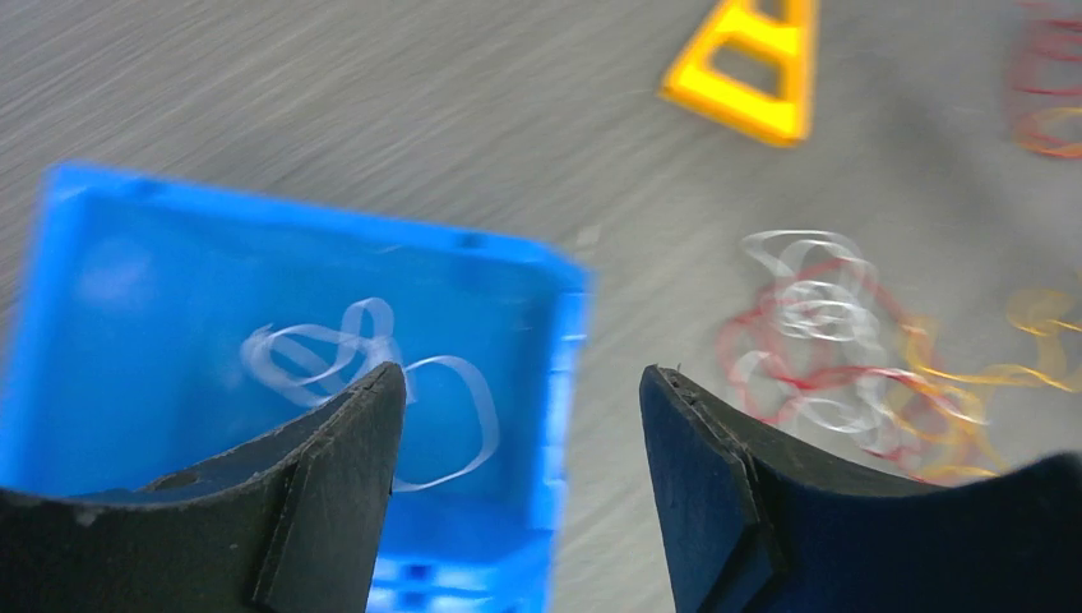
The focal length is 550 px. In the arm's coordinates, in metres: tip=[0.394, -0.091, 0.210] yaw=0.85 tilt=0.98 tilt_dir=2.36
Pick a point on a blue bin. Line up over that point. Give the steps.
Blue bin: pixel (115, 268)
Where the gripper would land: (507, 371)
Gap right in the image ≈ -0.184 m
Gap up in the image ≈ 0.047 m
Image right, in the arm's axes = (cos(yaw), sin(yaw)) = (cos(0.85), sin(0.85)) = (0.660, 0.751)
Image up, in the arm's axes = (-sin(yaw), cos(yaw)) = (-0.751, 0.660)
Move = gap right × image right + gap up × image up = -0.184 × (0.660, 0.751) + 0.047 × (-0.751, 0.660) = (-0.157, -0.107) m
New position = tip + move = (0.394, -0.091) + (-0.157, -0.107) = (0.237, -0.198) m
Distance to move = √((-0.157)² + (-0.107)²) = 0.190 m
Already lined up (within 0.02 m)? 0.190 ≥ 0.02, so no
